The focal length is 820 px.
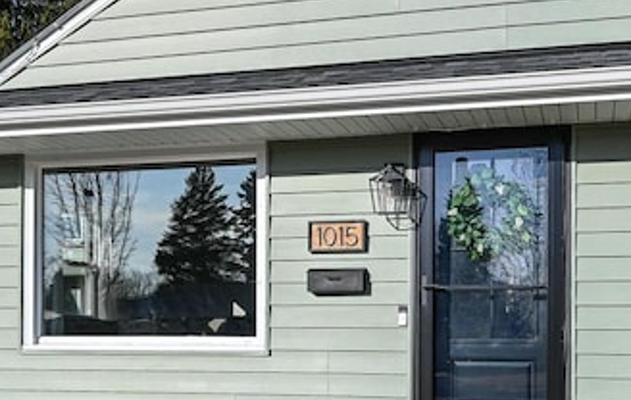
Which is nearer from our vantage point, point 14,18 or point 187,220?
point 187,220

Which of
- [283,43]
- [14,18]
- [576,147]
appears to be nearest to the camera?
[576,147]

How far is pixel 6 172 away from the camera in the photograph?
642cm

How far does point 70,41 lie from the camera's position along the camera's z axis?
6.55m

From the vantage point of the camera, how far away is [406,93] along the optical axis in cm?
481

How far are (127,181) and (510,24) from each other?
297 cm

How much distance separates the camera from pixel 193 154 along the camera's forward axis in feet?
19.6

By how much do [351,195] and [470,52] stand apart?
4.06ft

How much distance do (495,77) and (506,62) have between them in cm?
42

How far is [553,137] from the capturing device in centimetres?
510

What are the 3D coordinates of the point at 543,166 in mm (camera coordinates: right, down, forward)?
(1451, -219, 5129)

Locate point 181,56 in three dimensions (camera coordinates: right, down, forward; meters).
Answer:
(-0.95, -1.03, 6.25)

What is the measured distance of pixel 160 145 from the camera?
5950mm

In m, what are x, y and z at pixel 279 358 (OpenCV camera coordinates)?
(-0.24, 1.07, 5.57)

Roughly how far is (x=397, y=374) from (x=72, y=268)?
266 centimetres

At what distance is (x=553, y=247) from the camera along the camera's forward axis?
504 centimetres

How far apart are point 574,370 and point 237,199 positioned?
2.59 meters

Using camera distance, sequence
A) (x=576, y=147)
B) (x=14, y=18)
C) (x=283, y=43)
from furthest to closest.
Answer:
(x=14, y=18) → (x=283, y=43) → (x=576, y=147)

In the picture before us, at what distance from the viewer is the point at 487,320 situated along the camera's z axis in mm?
5153

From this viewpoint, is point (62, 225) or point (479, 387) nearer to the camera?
point (479, 387)

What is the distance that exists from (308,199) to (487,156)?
4.07 ft

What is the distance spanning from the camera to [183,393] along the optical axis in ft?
19.0

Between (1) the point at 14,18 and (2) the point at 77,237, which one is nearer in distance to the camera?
(2) the point at 77,237
